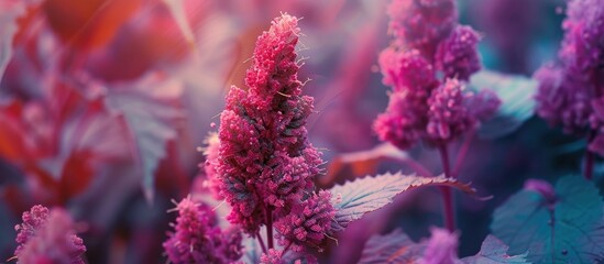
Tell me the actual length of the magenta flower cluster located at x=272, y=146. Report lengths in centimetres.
Somewhere around 7.3 cm.
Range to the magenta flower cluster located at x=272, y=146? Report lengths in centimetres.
It's 32.6 cm away.
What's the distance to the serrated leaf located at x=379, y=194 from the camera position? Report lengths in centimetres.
Its depth is about 34.4 cm.
